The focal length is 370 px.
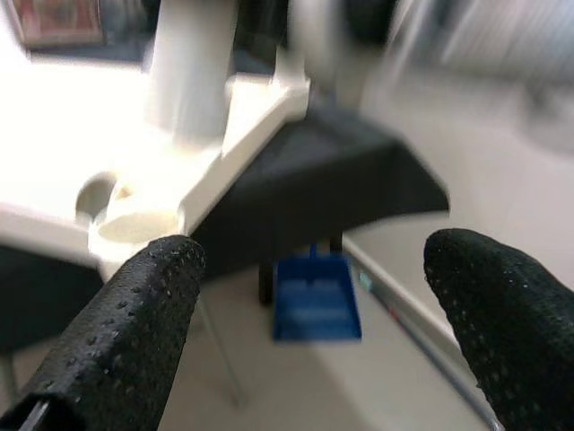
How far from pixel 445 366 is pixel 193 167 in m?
0.95

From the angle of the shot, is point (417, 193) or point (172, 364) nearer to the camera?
point (172, 364)

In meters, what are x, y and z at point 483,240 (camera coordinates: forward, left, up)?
(0.086, -0.046, -0.006)

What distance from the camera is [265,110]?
456mm

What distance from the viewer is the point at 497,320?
73 mm

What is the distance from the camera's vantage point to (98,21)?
96.7cm

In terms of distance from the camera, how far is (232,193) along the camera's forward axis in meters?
0.37

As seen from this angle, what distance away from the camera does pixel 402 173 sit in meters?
0.47

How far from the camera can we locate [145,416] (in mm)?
64

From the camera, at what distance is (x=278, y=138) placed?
18.35 inches

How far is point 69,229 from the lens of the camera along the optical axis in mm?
260

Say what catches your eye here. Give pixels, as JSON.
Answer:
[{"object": "blue box", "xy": [317, 309]}]

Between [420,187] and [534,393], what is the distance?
42.7 centimetres

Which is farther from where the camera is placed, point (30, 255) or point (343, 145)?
point (343, 145)

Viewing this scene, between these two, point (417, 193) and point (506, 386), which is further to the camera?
point (417, 193)

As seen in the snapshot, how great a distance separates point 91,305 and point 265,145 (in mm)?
395

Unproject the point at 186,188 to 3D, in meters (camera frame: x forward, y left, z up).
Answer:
(0.299, 0.085, 0.021)
